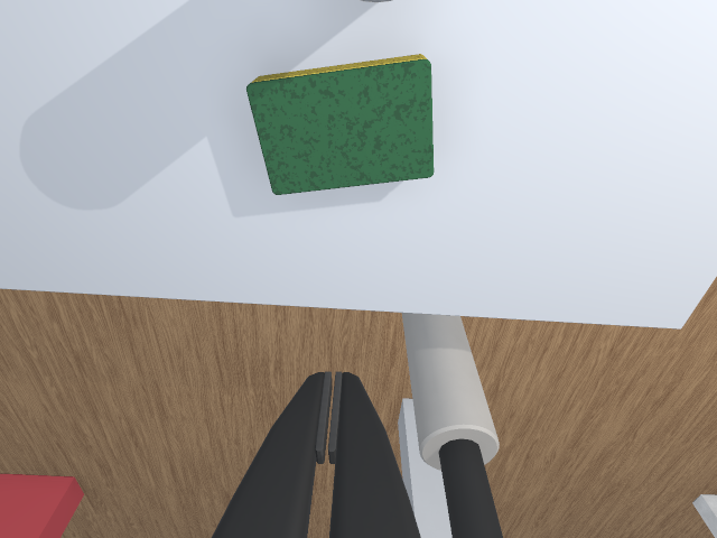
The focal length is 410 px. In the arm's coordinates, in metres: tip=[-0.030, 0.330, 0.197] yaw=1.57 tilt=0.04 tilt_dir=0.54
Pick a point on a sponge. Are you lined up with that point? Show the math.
Sponge: at (345, 124)
Going straight down, the gripper lands at: (350, 146)
Error right in the picture ≈ -0.003 m
Error up in the picture ≈ 0.013 m
Picture right, in the arm's axes = (cos(yaw), sin(yaw)) = (cos(1.57), sin(1.57)) = (0.001, 1.000)
Picture up, in the arm's axes = (-sin(yaw), cos(yaw)) = (-1.000, 0.001)
Move = error right · picture right + error up · picture up = -0.003 · (0.001, 1.000) + 0.013 · (-1.000, 0.001) = (-0.013, -0.003) m
Goal = tip + move = (-0.030, 0.330) + (-0.013, -0.003) = (-0.043, 0.327) m
Distance to move = √((-0.013)² + (-0.003)²) = 0.013 m
Lined up (within 0.02 m)? 0.013 < 0.02, so yes
